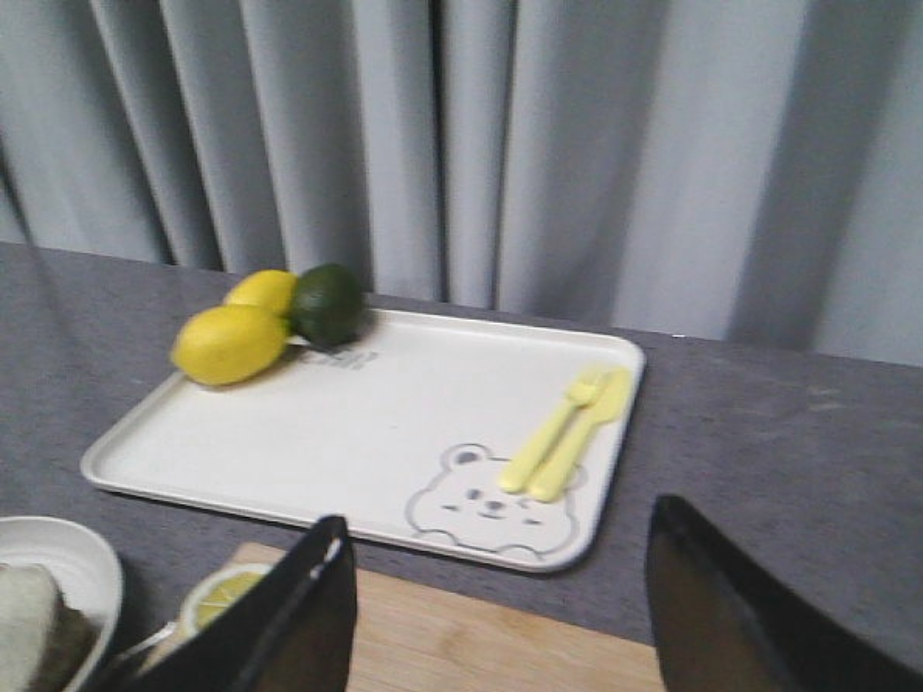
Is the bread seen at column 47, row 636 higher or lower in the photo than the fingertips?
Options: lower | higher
lower
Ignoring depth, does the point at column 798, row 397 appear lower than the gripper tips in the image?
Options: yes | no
no
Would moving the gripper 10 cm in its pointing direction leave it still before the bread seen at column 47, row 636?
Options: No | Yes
Yes
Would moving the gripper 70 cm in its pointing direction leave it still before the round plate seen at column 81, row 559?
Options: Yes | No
No
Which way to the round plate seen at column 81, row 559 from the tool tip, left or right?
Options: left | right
left
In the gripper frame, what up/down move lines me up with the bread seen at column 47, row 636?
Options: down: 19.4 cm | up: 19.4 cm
down: 19.4 cm
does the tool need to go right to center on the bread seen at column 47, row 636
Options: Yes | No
No
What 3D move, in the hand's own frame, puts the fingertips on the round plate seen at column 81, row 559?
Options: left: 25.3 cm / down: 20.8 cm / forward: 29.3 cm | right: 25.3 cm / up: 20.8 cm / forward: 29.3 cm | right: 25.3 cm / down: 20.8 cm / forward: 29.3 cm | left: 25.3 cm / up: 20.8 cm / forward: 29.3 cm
left: 25.3 cm / down: 20.8 cm / forward: 29.3 cm
